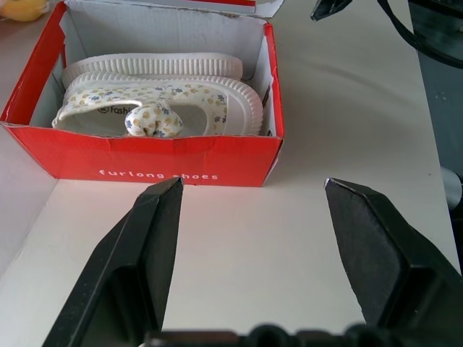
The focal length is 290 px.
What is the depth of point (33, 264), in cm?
20.8
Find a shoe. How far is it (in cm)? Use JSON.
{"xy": [105, 104], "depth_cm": 18.6}
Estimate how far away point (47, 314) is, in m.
0.195
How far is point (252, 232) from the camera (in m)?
0.238
